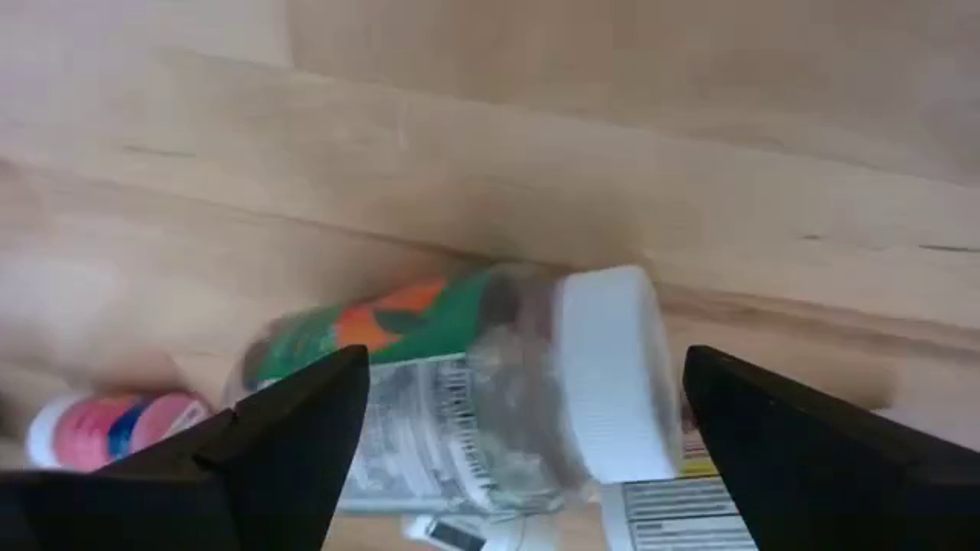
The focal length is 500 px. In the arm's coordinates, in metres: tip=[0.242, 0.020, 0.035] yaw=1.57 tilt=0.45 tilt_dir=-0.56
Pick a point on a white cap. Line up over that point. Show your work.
White cap: at (614, 369)
Going straight down, the gripper lands at: (534, 362)
Error right in the picture ≈ 0.017 m
Error up in the picture ≈ 0.006 m
Picture right, in the arm's axes = (cos(yaw), sin(yaw)) = (cos(1.57), sin(1.57)) = (0.001, 1.000)
Picture up, in the arm's axes = (-sin(yaw), cos(yaw)) = (-1.000, 0.001)
Move = error right × picture right + error up × picture up = 0.017 × (0.001, 1.000) + 0.006 × (-1.000, 0.001) = (-0.006, 0.017) m
Goal = tip + move = (0.242, 0.020) + (-0.006, 0.017) = (0.236, 0.037) m
Length of the move = √((-0.006)² + 0.017²) = 0.018 m
Already lined up (within 0.02 m)? 0.018 < 0.02, so yes
